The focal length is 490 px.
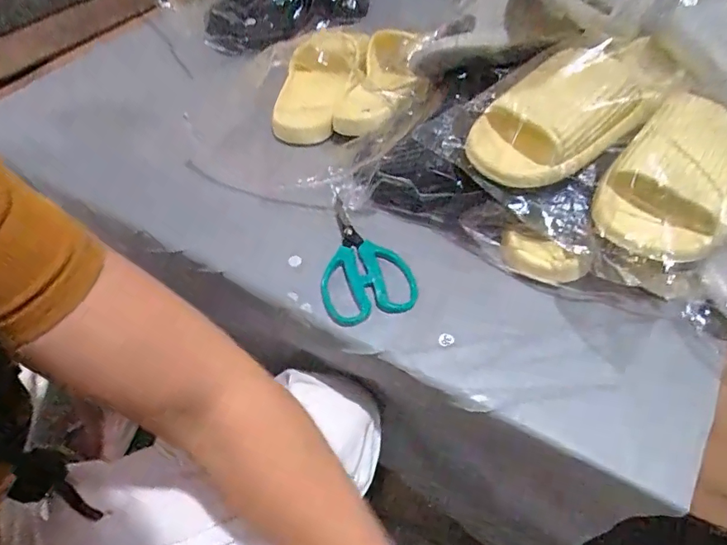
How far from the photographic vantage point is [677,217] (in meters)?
0.39

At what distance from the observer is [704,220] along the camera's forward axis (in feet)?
1.24

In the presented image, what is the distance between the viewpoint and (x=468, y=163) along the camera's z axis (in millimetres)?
428

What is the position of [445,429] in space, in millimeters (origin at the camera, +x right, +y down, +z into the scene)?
(84, 161, 499)

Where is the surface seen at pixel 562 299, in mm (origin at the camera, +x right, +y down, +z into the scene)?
(179, 24, 438)

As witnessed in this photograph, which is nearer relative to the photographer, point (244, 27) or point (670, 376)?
point (670, 376)

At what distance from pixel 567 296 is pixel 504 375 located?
0.327 feet

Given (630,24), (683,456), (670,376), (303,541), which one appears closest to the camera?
(303,541)

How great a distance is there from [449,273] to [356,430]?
188 mm

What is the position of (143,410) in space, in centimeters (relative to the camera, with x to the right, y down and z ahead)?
(-13.5, 8.5, 29.9)

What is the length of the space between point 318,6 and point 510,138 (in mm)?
491

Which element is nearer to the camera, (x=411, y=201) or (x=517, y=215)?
(x=517, y=215)

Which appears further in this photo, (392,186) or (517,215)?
(392,186)

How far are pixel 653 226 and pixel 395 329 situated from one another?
8.96 inches

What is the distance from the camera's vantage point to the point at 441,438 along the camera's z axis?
20.07 inches

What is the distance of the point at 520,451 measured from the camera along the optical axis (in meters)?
0.47

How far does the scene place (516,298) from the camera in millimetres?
443

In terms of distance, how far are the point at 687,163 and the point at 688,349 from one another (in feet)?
0.50

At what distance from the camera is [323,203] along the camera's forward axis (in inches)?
20.60

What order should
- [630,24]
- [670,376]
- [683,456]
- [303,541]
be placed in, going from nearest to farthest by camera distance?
1. [303,541]
2. [683,456]
3. [670,376]
4. [630,24]

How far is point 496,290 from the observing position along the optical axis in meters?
0.45

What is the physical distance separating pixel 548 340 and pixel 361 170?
0.24m

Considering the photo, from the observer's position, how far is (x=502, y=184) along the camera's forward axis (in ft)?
1.36
